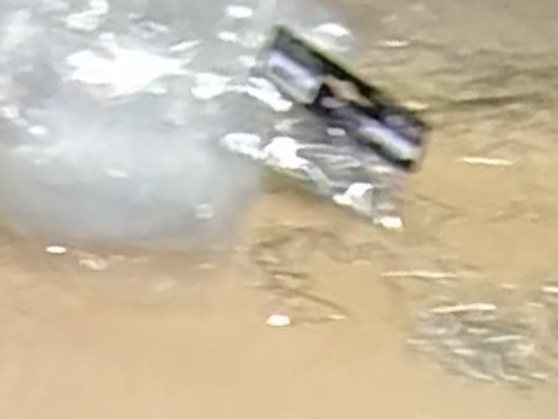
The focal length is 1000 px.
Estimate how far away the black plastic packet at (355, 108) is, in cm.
53.4
